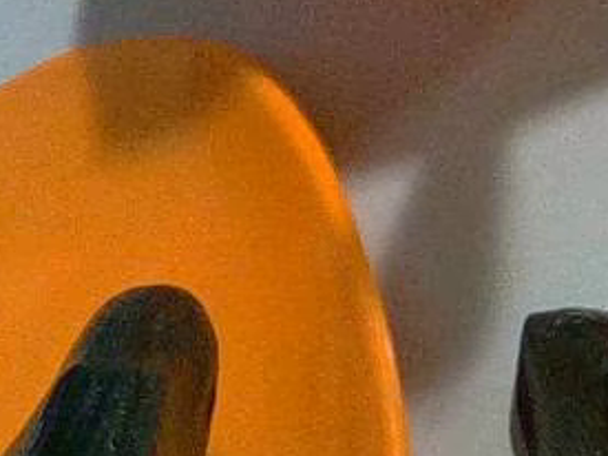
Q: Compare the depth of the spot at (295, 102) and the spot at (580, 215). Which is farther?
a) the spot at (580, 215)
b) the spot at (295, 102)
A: b
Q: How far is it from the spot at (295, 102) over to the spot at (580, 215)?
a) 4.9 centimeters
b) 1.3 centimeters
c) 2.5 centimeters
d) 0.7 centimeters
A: a
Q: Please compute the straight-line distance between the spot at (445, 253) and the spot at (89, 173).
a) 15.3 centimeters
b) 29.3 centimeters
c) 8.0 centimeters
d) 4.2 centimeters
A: c
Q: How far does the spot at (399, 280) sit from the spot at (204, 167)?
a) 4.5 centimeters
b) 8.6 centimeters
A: a
